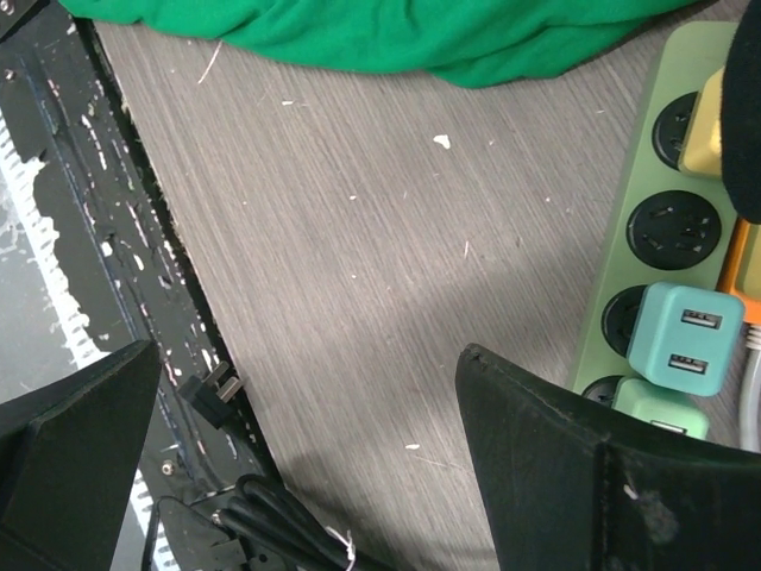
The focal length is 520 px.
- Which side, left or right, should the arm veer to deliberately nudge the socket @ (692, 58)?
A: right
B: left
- A: right
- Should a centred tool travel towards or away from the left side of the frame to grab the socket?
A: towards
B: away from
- B: away from
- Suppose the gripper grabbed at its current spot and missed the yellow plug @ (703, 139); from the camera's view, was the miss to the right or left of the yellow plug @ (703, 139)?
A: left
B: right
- A: left
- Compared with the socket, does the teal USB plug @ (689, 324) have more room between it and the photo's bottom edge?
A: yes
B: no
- B: no
